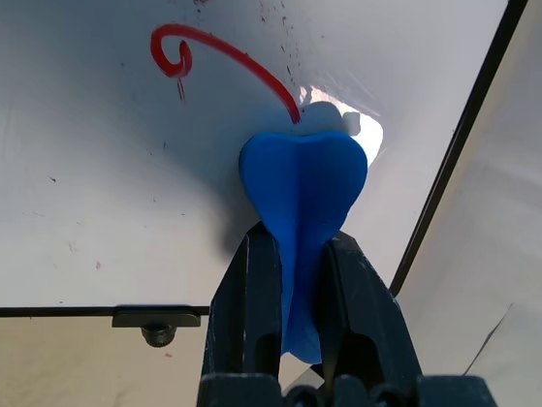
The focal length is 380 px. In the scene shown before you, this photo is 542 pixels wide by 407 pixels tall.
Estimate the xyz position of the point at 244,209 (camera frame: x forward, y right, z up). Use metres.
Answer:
(0.137, -0.009, -0.002)

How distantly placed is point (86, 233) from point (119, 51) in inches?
2.57

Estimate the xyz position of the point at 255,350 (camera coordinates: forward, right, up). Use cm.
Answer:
(7.4, -0.3, -2.9)

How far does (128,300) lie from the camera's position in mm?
156

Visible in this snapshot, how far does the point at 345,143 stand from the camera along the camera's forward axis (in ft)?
0.33

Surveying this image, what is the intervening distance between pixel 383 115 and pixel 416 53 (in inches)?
0.78

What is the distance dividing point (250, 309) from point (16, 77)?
86 mm

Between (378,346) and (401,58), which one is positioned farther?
(401,58)

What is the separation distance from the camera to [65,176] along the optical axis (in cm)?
11.8

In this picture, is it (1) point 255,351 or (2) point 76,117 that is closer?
(1) point 255,351

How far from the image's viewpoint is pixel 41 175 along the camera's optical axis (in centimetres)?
11.7

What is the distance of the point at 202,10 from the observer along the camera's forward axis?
0.316 feet

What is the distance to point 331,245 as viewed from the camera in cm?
10.5

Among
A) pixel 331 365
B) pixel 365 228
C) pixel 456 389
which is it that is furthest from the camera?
pixel 365 228

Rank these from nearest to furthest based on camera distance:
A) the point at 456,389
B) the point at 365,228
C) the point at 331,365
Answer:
the point at 456,389 < the point at 331,365 < the point at 365,228

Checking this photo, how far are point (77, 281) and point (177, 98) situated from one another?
0.09 meters

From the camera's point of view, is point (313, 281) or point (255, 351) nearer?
point (255, 351)

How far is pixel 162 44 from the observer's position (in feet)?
0.33

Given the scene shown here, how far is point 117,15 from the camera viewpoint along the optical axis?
9.4cm

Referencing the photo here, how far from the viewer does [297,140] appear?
0.331 feet

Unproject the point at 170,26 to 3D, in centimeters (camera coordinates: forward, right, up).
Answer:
(9.7, -2.6, 4.5)

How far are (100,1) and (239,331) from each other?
0.277ft
